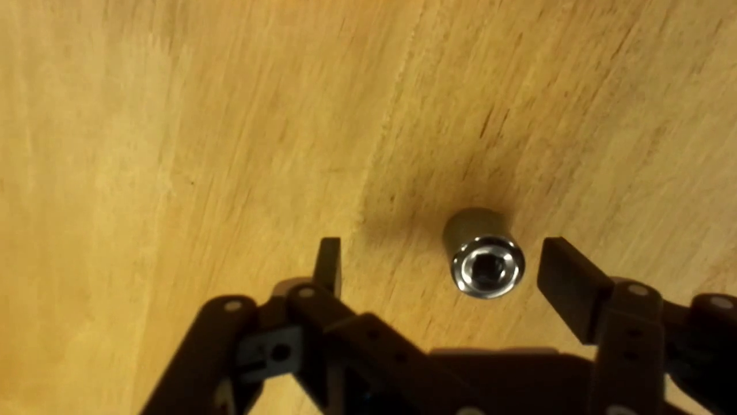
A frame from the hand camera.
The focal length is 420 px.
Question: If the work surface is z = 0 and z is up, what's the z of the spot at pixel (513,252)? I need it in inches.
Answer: 0.9 inches

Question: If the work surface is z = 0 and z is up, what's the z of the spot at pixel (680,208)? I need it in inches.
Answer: 0.0 inches

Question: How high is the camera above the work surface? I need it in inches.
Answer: 6.4 inches

